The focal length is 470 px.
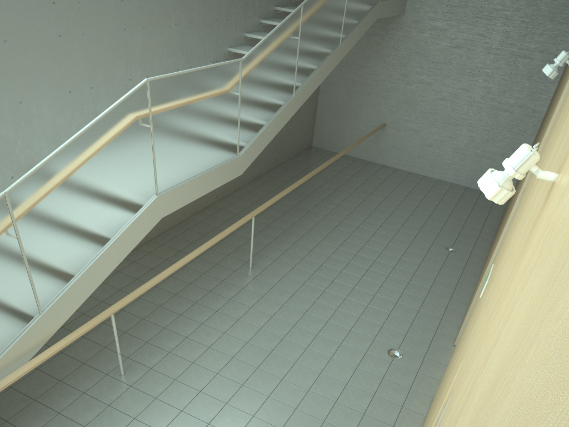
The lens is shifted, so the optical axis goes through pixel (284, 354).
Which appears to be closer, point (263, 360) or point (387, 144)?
point (263, 360)

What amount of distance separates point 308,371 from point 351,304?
5.08 feet

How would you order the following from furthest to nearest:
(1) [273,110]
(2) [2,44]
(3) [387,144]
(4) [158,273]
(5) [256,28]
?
(3) [387,144]
(5) [256,28]
(4) [158,273]
(1) [273,110]
(2) [2,44]

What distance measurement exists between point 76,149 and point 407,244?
5.72 metres

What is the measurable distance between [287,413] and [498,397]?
4.05 meters

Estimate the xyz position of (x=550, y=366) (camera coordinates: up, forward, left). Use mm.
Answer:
(-13, 567, -320)

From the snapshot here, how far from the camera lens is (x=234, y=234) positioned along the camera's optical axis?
7.68m

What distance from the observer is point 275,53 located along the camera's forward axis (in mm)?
5621

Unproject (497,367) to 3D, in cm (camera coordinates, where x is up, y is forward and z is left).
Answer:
(-3, 104, -47)

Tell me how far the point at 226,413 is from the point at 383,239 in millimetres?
4741

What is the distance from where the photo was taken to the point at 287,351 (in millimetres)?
5602

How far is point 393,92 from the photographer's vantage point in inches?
394

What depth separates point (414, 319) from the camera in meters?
6.35

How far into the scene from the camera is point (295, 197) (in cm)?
903

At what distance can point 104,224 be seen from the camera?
4.16 meters

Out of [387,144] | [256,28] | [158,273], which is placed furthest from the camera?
[387,144]

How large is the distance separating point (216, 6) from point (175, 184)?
12.0 ft

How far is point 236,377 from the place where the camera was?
5.19 metres

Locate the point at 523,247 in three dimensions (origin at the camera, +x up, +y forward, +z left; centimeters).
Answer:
(38, 166, -84)

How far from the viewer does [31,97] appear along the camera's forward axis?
475 cm

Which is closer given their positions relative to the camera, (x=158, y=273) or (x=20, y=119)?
(x=20, y=119)

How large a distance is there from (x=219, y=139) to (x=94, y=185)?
73.7 inches
